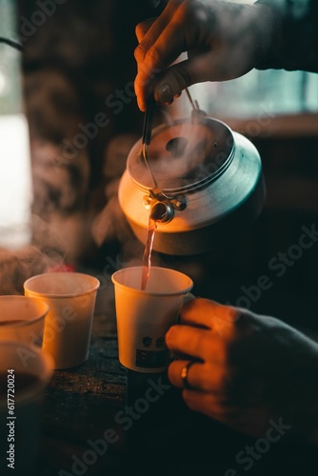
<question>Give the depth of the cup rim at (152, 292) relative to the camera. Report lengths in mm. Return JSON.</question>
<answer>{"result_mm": 611}</answer>
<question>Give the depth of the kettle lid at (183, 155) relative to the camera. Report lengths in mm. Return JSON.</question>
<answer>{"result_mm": 670}</answer>
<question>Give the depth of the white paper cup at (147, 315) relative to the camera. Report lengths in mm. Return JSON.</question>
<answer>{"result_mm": 622}</answer>
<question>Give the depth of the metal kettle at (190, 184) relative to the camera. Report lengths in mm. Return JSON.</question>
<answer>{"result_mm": 639}</answer>
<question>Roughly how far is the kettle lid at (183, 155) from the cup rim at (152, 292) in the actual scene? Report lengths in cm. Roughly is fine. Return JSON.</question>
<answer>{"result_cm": 15}</answer>
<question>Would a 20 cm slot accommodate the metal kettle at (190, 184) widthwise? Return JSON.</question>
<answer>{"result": true}</answer>
